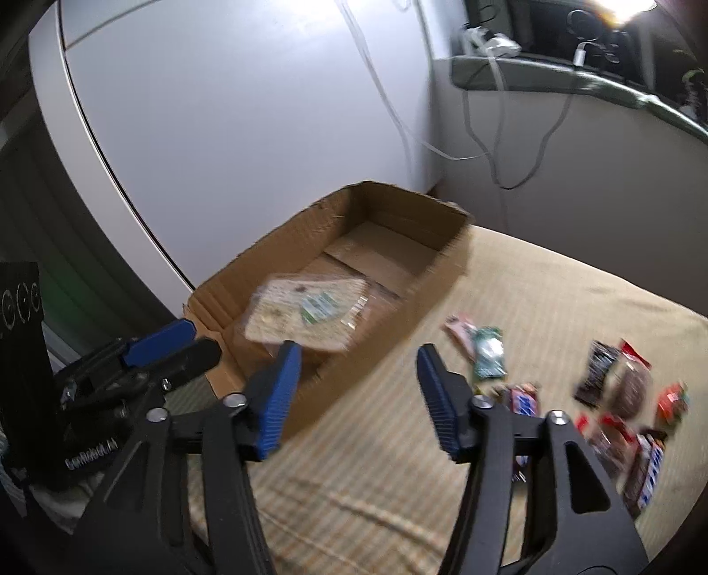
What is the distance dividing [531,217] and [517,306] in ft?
1.499

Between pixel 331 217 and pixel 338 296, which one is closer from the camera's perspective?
pixel 338 296

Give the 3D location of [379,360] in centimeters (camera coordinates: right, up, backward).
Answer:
(2.0, -6.7, -21.9)

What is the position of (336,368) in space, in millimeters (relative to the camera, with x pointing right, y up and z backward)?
(-12, -57, -170)

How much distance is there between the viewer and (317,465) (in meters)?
0.170

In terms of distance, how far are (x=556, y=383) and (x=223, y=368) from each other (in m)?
0.286

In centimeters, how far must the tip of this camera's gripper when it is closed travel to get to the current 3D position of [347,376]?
6.9

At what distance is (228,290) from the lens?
274 mm

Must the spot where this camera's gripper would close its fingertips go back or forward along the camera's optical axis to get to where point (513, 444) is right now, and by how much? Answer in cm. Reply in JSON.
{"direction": "back", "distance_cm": 7.6}

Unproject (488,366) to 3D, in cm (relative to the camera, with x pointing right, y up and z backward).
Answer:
(10.5, -6.8, -19.0)

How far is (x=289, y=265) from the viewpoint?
0.313 m

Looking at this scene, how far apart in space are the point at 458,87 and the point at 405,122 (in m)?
0.159

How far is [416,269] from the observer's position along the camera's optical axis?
0.922ft

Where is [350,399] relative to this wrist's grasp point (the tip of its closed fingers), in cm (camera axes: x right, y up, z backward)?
(-0.6, -5.9, -7.6)

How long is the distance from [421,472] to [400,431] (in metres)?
0.037

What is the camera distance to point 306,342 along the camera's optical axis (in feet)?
0.683

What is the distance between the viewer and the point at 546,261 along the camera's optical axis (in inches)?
9.67

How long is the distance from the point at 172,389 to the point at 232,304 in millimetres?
184

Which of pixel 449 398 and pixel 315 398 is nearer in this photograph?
pixel 449 398

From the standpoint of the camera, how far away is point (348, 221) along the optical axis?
346mm

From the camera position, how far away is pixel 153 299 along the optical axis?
9.69 inches

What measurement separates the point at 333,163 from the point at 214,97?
0.686ft

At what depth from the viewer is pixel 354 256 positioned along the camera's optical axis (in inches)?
12.36

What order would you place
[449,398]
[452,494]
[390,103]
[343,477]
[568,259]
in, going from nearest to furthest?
[449,398] → [452,494] → [343,477] → [568,259] → [390,103]

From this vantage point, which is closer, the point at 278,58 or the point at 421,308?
the point at 421,308

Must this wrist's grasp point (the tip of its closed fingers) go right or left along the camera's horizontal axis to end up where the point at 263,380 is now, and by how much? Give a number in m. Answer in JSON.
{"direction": "left", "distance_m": 0.033}

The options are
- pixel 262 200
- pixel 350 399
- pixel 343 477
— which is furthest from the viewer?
pixel 262 200
